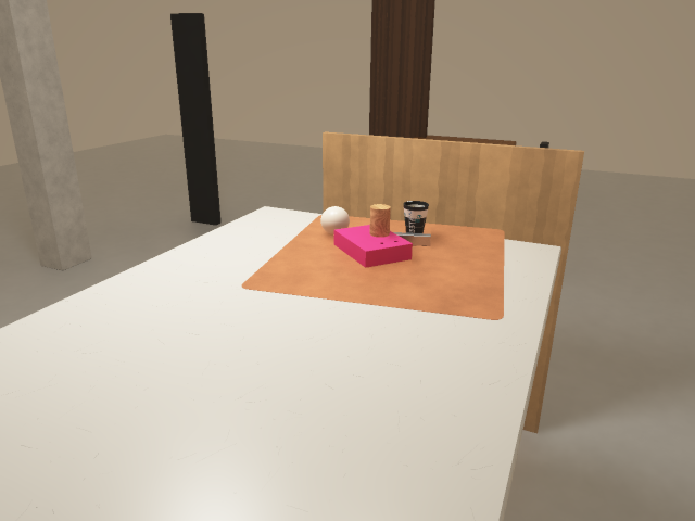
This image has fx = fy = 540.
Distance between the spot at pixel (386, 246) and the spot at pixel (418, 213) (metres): 0.135
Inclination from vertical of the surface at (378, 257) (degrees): 0
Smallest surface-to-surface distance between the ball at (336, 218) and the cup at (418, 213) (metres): 0.107
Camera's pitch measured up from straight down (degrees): 69
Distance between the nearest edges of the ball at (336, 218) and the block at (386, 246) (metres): 0.025
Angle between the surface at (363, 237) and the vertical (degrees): 90
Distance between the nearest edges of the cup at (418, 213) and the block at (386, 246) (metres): 0.048
